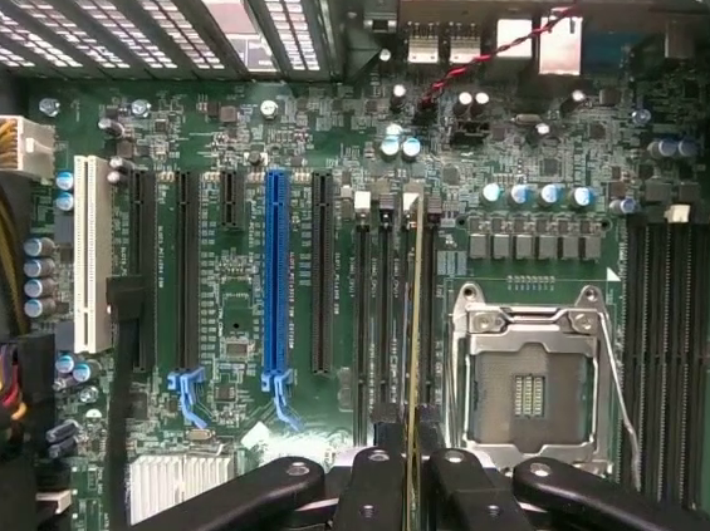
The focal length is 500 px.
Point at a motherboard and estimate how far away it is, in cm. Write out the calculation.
Location: (342, 252)
Opposite edges: (32, 315), (672, 296)
Size in the image = sqrt((672 - 32)^2 + (315 - 296)^2) = 640 px
True size ≈ 29.3 cm
Distance from the camera = focal length * true size / size in the image = 500 * 29.3 / 640 = 22.9 cm
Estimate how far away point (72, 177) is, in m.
0.22
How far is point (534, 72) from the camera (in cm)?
20.3
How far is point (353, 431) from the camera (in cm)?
22.9
